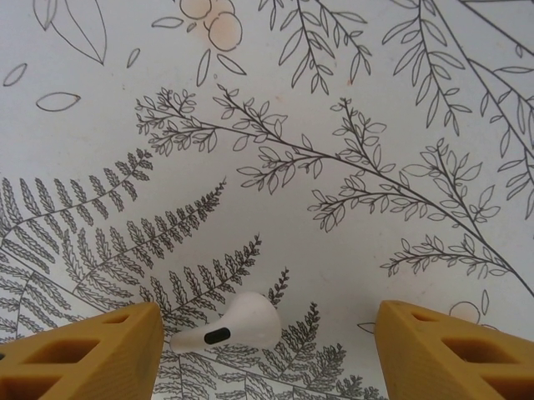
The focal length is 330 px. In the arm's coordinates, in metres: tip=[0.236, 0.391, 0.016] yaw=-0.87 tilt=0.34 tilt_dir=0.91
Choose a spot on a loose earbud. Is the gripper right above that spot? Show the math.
Loose earbud: at (229, 327)
Spot straight below the gripper: (269, 319)
Offset right in the picture ≈ -0.009 m
Offset up in the picture ≈ 0.003 m
Picture right, in the arm's axes = (cos(yaw), sin(yaw)) = (cos(-0.87), sin(-0.87)) = (0.645, -0.764)
Picture up, in the arm's axes = (-sin(yaw), cos(yaw)) = (0.764, 0.645)
Move = offset right × picture right + offset up × picture up = -0.009 × (0.645, -0.764) + 0.003 × (0.764, 0.645) = (-0.004, 0.009) m
Target = tip + move = (0.236, 0.391) + (-0.004, 0.009) = (0.232, 0.400) m
Distance to move = √((-0.004)² + 0.009²) = 0.010 m
Lined up (within 0.02 m)? 0.010 < 0.02, so yes
